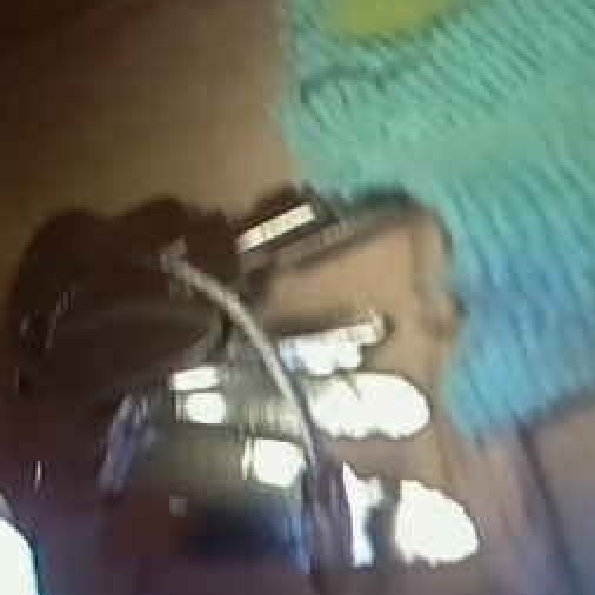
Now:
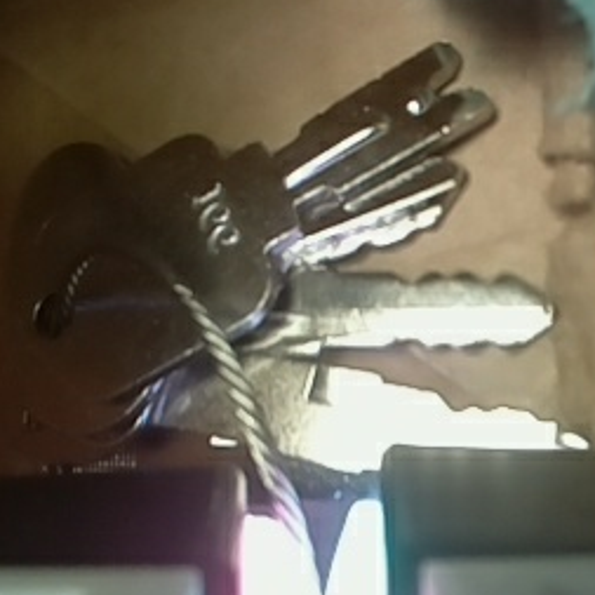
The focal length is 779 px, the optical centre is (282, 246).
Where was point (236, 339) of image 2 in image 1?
moved
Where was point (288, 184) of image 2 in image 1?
moved
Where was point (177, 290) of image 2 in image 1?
moved
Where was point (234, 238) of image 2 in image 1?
moved
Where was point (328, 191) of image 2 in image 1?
moved
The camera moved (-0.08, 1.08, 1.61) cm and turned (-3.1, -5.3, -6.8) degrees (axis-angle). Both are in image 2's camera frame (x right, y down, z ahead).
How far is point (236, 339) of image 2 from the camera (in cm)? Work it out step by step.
Same point in image 1: it moved, so can't triangulate
Depth: about 7.7 cm
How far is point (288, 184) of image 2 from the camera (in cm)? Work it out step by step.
Same point in image 1: it moved, so can't triangulate
Depth: about 7.6 cm
